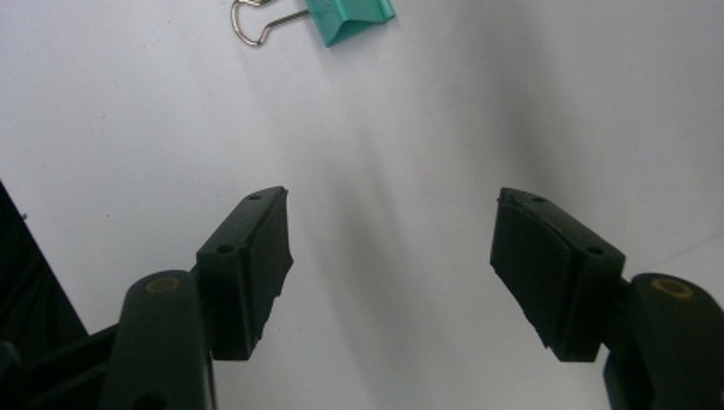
Operator: Along the viewing direction, how far away is the spot at pixel 644,205? Round it. Don't use digits.
Robot: six inches
Operator: What's farther from the viewpoint: the spot at pixel 330,158 or the spot at pixel 221,327?
Robot: the spot at pixel 330,158
Operator: In this image, which is closer: the spot at pixel 308,199 or the spot at pixel 245,269?
Robot: the spot at pixel 245,269
